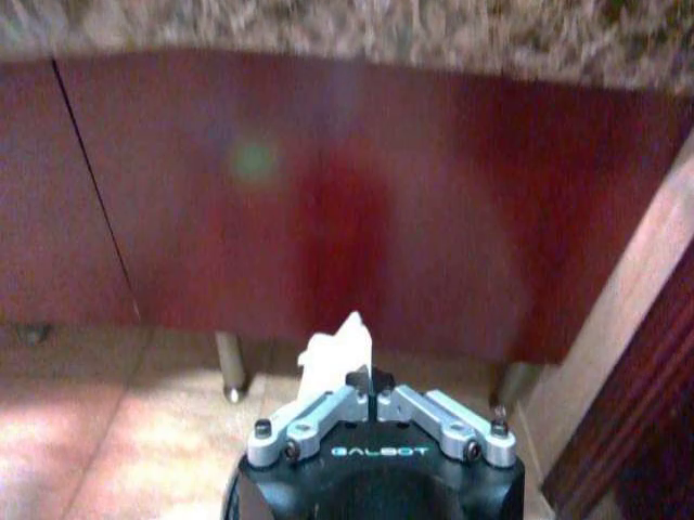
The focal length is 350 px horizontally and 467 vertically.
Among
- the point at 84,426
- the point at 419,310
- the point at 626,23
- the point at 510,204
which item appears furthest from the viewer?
the point at 84,426

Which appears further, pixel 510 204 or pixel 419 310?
pixel 419 310

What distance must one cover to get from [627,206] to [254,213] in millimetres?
530

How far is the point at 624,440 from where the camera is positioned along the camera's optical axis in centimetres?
53.6

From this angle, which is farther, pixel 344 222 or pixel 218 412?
pixel 218 412

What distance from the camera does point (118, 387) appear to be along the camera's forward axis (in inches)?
30.77

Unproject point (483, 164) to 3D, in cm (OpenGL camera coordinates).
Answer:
(17.6, 10.3, -46.9)

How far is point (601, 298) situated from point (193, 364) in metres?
0.836

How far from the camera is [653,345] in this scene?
0.478 metres

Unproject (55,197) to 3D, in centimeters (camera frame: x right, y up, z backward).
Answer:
(-42.6, 7.6, -50.5)

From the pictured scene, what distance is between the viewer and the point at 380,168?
0.475 metres

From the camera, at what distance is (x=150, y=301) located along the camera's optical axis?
59.8 cm

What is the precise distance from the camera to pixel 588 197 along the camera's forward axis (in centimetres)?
48.9

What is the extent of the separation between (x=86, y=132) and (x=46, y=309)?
301mm

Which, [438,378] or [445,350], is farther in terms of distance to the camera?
[438,378]

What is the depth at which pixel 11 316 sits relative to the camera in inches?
24.31

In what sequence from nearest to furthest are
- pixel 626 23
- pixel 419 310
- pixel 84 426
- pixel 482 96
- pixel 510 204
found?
pixel 626 23
pixel 482 96
pixel 510 204
pixel 419 310
pixel 84 426

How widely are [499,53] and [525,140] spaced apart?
12.6 cm

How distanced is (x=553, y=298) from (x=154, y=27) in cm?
61.3

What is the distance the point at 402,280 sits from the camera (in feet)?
1.857

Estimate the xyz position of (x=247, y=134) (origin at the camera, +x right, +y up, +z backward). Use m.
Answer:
(-0.134, 0.129, -0.456)

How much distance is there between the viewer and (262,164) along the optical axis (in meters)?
0.476

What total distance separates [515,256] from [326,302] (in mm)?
303
